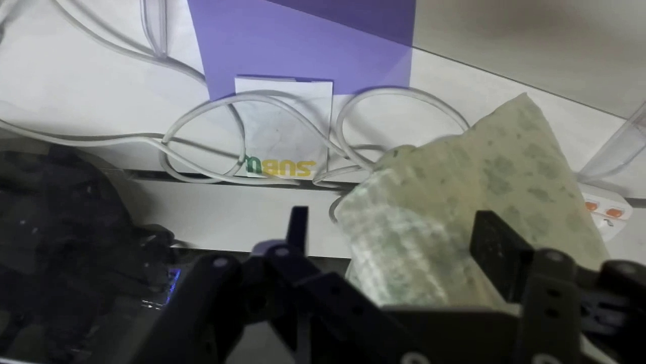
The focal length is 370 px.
Judging from the image, how far is point (385, 301) from point (277, 24)?
A. 23.0 centimeters
B. 37.1 centimeters
C. 59.7 centimeters
D. 14.3 centimeters
B. 37.1 centimeters
Which of point (100, 288) and point (196, 324) is at the front, depth-wise?
A. point (196, 324)
B. point (100, 288)
A. point (196, 324)
camera distance: point (415, 120) less than point (277, 24)?
A. No
B. Yes
A. No
Straight-line distance, point (408, 34) to point (415, 120)?
A. 11.3 centimeters
B. 5.3 centimeters
A. 11.3 centimeters
Estimate how far from the lens point (385, 301) is.
A. 8.5 centimeters
B. 15.7 centimeters
C. 53.1 centimeters
D. 28.9 centimeters
B. 15.7 centimeters
Quick one: point (408, 34) or point (486, 251), which is farther out from the camera?
A. point (486, 251)
B. point (408, 34)
B. point (408, 34)
Could you work out the distance between point (486, 251) and point (196, 324)?
A. 60.6 centimeters
B. 20.3 centimeters
C. 35.0 centimeters
D. 11.7 centimeters
D. 11.7 centimeters
